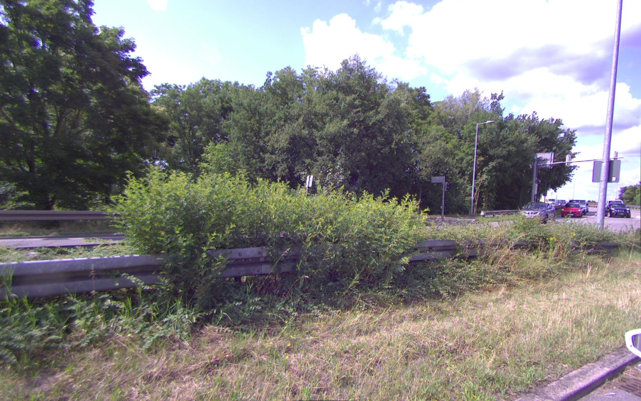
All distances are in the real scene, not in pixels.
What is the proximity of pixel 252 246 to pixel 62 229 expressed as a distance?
10969 mm

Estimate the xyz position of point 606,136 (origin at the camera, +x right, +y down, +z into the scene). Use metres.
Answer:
(7.94, -1.78, 9.22)

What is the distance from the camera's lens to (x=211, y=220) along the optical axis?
3501 mm

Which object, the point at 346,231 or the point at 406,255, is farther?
the point at 406,255

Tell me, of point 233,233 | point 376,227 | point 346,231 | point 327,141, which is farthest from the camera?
point 327,141

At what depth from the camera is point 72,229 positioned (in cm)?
1139

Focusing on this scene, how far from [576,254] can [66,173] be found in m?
17.6

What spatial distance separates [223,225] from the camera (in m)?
3.43

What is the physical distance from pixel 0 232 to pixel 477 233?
44.5 ft

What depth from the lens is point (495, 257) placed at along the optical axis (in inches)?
204

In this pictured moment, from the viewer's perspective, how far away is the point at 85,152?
14023 mm

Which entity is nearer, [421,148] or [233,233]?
[233,233]

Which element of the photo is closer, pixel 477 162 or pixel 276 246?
pixel 276 246

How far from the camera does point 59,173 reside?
1386 centimetres

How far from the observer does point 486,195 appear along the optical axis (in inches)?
1495

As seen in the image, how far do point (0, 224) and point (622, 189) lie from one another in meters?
106

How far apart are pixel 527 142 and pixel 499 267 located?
33130mm

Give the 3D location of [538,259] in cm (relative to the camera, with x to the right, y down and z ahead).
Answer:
(376, 95, 575)

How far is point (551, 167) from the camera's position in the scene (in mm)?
42352

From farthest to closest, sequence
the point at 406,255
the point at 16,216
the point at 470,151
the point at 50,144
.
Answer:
the point at 470,151, the point at 50,144, the point at 16,216, the point at 406,255

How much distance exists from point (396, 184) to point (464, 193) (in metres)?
13.0

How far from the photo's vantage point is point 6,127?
470 inches

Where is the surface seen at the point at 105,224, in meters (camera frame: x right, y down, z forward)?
(-2.09, 0.20, 3.16)
